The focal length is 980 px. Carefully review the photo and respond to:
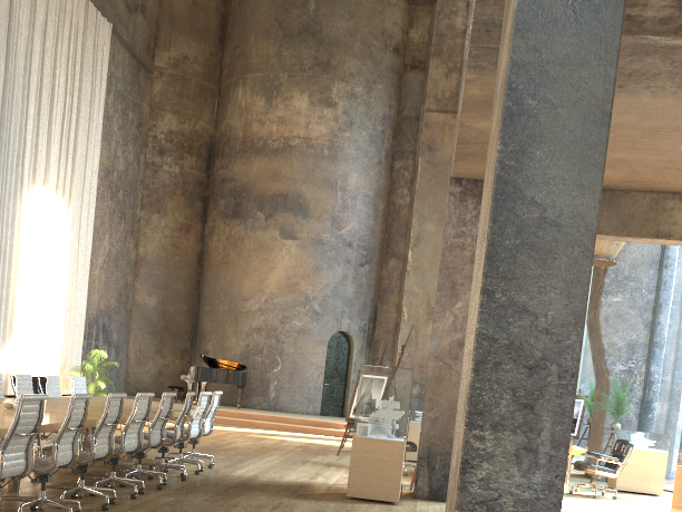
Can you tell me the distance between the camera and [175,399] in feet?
86.1

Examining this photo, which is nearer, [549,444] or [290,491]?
[549,444]

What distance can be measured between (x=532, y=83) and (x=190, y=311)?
23684 mm

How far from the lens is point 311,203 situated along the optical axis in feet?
85.5

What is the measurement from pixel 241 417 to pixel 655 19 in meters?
19.0

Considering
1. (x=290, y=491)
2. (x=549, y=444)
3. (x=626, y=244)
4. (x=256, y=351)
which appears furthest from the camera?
(x=256, y=351)

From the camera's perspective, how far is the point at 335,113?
2641cm

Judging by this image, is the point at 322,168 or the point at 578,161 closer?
the point at 578,161

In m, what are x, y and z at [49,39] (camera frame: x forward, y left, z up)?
(19.59, 5.59, 4.08)

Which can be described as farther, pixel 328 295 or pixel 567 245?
pixel 328 295

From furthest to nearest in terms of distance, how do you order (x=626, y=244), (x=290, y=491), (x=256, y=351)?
(x=256, y=351) > (x=626, y=244) > (x=290, y=491)

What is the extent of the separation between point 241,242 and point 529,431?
22367 millimetres

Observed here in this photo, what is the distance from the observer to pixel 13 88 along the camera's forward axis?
18.0m

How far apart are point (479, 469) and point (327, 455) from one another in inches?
508

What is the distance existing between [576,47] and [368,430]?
21337 mm

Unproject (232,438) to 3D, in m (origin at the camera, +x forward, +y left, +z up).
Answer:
(18.40, 2.06, -3.44)

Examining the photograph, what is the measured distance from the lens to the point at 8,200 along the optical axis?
18.0 m

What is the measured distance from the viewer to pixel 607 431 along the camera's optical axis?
17.8m

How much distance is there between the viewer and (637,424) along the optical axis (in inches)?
701

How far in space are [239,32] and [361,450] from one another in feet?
61.2

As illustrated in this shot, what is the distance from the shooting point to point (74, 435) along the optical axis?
302 inches

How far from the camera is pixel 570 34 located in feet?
14.4

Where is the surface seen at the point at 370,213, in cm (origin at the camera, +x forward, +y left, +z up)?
(2689, -77, 108)
